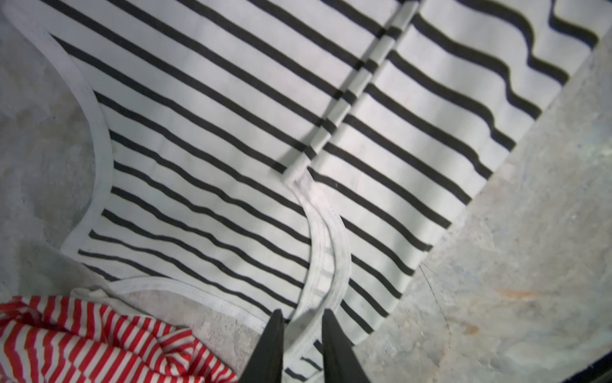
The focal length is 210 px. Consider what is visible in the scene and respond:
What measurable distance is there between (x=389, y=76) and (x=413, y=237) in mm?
104

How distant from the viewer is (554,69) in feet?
0.40

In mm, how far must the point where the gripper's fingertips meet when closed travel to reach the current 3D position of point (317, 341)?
120

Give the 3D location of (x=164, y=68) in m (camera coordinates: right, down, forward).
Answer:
(-0.088, -0.076, 0.137)

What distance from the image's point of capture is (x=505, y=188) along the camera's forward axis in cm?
14.2

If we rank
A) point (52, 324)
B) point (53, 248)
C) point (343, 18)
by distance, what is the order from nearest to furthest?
1. point (343, 18)
2. point (52, 324)
3. point (53, 248)

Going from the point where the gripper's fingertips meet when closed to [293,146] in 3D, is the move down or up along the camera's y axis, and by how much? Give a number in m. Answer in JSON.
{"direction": "up", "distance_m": 0.082}

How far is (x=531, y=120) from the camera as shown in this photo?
12.9cm

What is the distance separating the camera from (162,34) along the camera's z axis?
13.2cm

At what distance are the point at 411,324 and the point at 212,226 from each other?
0.18m

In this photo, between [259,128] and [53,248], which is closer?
[259,128]

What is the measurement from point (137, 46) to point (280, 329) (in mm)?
173

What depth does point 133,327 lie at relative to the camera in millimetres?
178

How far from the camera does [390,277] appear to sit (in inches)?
6.58

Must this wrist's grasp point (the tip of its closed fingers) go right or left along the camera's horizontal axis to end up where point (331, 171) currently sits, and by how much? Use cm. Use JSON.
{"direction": "right", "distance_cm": 2.1}

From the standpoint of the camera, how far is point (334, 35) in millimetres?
125

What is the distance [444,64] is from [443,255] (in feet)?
0.39

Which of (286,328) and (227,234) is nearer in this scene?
(227,234)

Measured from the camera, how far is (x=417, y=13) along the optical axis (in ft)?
0.39

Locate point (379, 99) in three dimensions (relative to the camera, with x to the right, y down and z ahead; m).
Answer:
(0.048, -0.056, 0.133)

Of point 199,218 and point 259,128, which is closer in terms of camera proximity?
point 259,128

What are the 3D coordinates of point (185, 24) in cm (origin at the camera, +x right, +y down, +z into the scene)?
(-7.0, -9.7, 12.9)

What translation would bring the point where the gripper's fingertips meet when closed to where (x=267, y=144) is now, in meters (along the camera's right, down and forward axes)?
(-0.022, -0.083, 0.052)

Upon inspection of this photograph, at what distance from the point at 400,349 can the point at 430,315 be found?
4.0cm

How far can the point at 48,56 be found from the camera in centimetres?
14.0

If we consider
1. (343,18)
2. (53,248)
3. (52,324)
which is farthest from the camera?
(53,248)

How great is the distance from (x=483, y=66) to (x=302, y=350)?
237 millimetres
